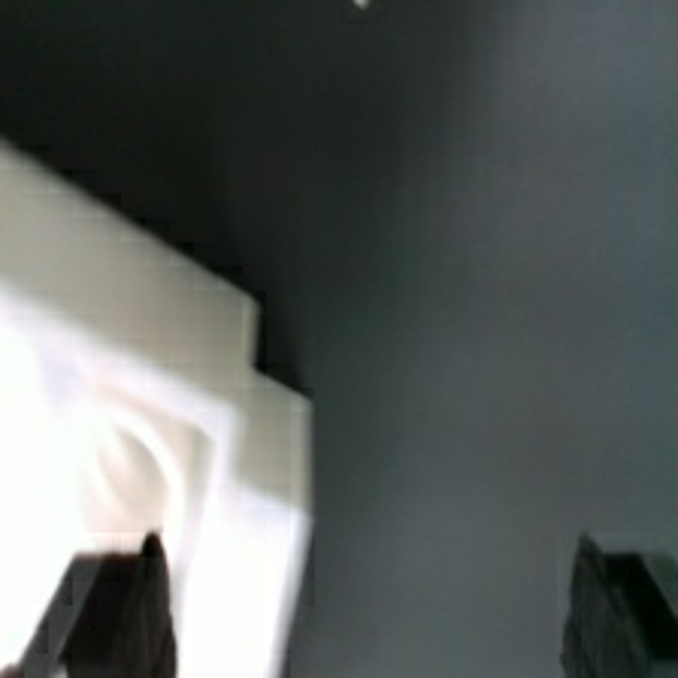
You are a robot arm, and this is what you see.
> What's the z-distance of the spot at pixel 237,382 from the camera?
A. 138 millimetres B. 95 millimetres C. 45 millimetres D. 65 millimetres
A
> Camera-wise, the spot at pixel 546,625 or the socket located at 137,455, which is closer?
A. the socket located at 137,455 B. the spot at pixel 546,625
A
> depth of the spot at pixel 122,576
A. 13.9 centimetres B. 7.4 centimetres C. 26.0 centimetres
B
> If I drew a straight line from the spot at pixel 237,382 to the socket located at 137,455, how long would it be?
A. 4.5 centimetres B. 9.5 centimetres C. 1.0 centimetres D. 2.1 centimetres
A
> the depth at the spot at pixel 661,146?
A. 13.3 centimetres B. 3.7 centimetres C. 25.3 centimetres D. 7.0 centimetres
A
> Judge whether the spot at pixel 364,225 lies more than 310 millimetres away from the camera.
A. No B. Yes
A
